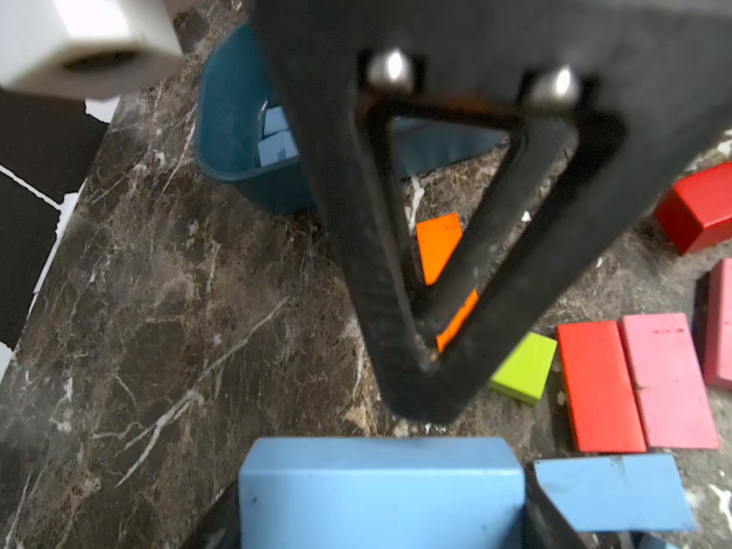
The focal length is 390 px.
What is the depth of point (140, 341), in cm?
31.8
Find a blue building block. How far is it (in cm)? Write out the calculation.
Location: (372, 521)
Edge pixels: (240, 521), (521, 521)
Span in the image = 521 - 240 = 281 px
True span ≈ 5.9 cm
Depth = focal length × true span / span in the image = 390 × 5.9 / 281 = 8.2 cm
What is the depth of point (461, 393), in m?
0.078
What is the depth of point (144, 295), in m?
0.337
